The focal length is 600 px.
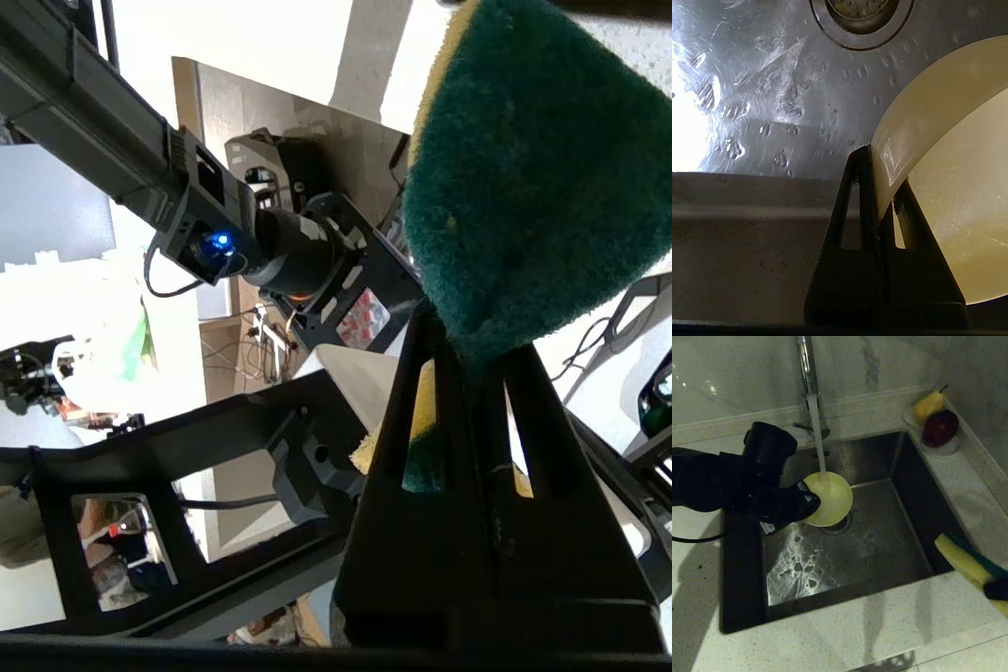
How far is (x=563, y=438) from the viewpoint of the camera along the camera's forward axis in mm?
90

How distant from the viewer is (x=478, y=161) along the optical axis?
0.097 meters

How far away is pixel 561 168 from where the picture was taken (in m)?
0.095

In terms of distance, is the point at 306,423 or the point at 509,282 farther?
the point at 306,423

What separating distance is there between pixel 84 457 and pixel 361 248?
0.423m

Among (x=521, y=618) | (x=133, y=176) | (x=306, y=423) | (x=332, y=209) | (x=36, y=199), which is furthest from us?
(x=36, y=199)

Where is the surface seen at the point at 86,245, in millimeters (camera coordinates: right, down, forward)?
(-722, -262, 1833)

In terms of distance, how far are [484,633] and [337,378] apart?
0.844 feet

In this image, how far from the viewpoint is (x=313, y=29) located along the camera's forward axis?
559mm

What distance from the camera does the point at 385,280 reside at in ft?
2.027

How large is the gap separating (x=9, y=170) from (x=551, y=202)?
1751 millimetres

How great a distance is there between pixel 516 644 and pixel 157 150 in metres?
0.465

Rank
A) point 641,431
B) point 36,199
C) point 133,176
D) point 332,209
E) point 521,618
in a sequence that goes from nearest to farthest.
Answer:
point 521,618 → point 133,176 → point 332,209 → point 641,431 → point 36,199

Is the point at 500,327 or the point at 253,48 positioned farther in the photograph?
the point at 253,48

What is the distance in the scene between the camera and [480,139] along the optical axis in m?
0.096

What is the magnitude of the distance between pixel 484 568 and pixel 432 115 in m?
0.070

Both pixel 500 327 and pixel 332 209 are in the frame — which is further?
pixel 332 209

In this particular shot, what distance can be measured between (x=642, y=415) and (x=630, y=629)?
3.714ft

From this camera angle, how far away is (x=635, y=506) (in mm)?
434

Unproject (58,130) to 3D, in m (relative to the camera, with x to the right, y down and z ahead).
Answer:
(-0.181, -0.136, 0.417)

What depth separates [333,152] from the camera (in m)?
2.274

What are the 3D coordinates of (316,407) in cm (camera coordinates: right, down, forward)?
(-1.0, 3.7, 31.0)

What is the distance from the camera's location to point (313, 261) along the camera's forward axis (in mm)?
632
